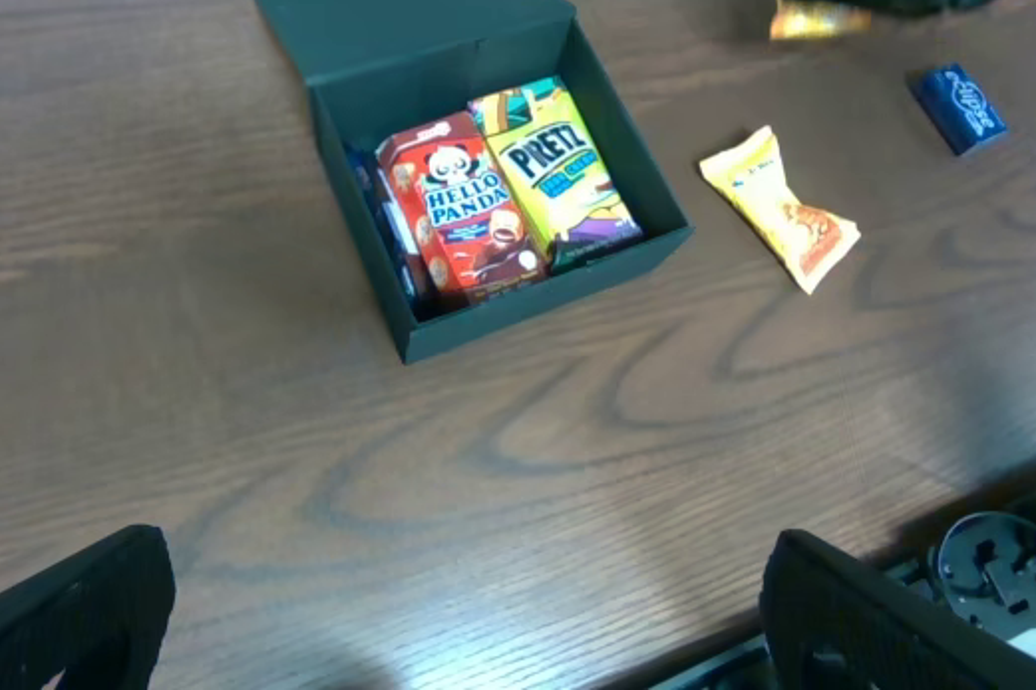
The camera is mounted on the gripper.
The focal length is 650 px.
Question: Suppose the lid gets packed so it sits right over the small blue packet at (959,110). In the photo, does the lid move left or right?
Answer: Right

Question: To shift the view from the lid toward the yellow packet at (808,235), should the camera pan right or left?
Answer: Right

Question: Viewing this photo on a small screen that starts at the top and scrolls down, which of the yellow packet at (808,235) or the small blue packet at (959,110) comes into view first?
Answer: The small blue packet

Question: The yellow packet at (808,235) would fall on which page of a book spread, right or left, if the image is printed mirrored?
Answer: Left

